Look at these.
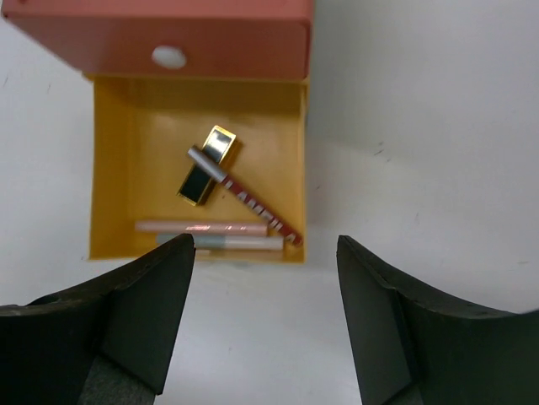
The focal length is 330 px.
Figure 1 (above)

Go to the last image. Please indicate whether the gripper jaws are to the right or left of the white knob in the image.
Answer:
Right
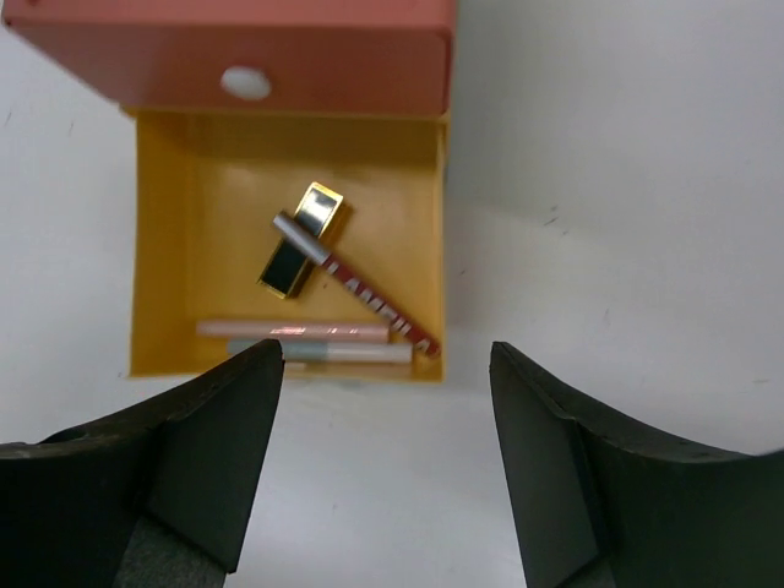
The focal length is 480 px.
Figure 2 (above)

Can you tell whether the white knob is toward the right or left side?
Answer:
Left
